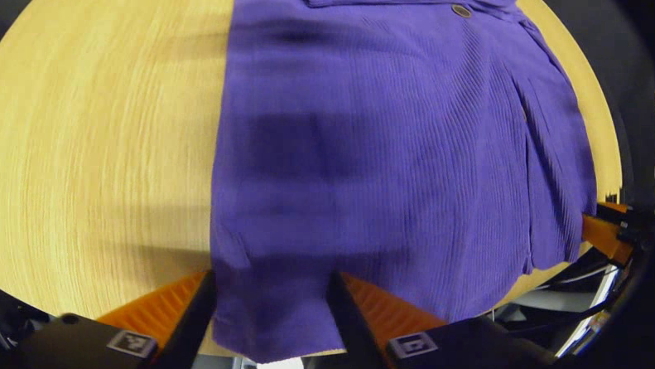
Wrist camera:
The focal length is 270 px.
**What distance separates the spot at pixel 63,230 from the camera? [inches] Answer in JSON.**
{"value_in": 4.6}

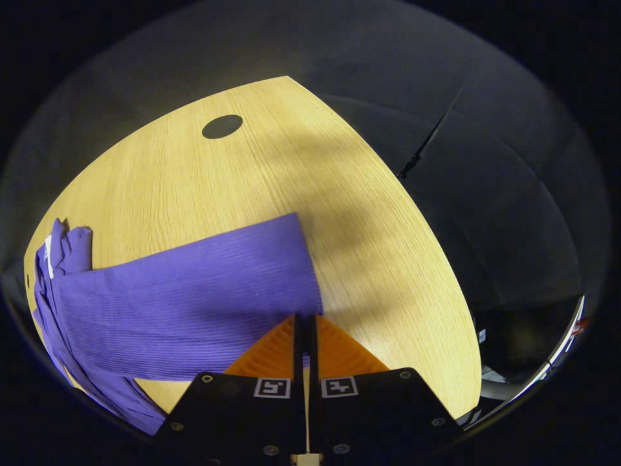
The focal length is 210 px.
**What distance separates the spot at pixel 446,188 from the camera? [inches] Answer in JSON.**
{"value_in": 20.0}

